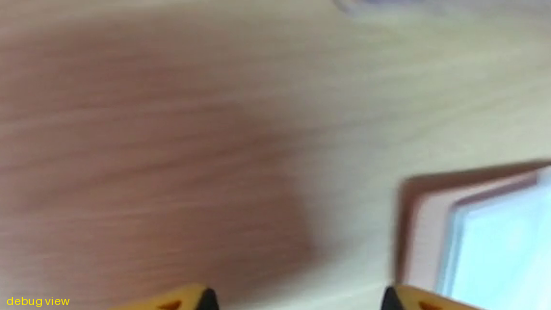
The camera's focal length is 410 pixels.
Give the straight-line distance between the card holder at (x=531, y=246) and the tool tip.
approximately 10.0 cm
